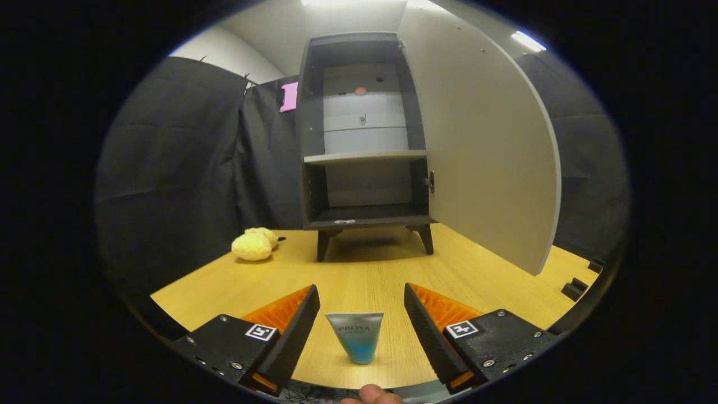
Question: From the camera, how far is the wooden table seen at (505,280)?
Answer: Roughly 0.280 m

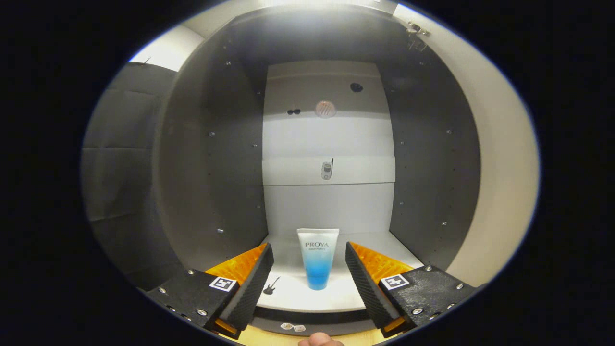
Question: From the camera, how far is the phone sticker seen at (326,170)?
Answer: Roughly 0.367 m

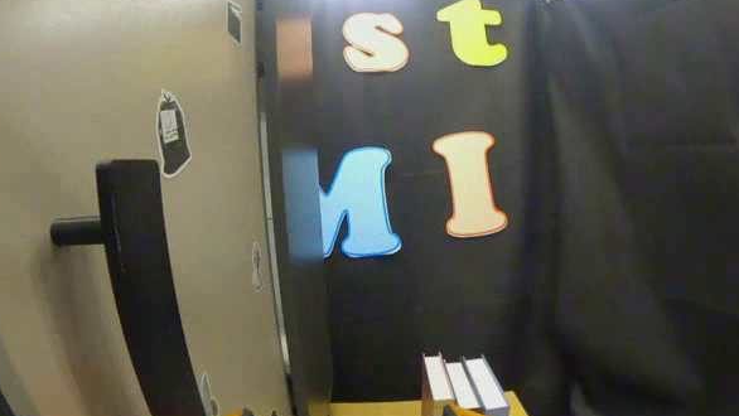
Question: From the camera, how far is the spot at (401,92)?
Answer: Roughly 1.044 m

